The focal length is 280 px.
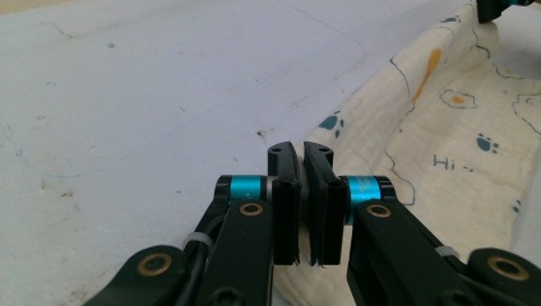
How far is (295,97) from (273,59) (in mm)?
52

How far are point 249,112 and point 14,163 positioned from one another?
0.462 feet

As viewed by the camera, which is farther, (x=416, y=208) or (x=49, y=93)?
(x=49, y=93)

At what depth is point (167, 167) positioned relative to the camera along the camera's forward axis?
0.16 m

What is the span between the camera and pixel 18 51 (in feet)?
0.70

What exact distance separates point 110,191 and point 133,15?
199mm

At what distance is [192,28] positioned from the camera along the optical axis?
264 millimetres

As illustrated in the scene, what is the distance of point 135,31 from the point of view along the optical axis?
0.823ft

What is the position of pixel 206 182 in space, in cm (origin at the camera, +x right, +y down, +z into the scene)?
(-3.8, 1.7, 16.1)

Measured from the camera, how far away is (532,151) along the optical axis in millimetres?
211

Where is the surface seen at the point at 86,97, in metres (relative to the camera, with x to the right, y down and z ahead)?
(-0.129, -0.039, 0.192)

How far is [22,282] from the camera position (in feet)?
0.39

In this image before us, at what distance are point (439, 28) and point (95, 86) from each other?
267 mm

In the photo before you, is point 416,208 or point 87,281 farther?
point 416,208

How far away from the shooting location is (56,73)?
20.4 cm

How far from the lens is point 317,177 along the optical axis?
3.32 inches

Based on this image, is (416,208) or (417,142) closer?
(416,208)

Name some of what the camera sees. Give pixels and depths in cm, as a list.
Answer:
- cream fabric [447, 147]: 20.3 cm
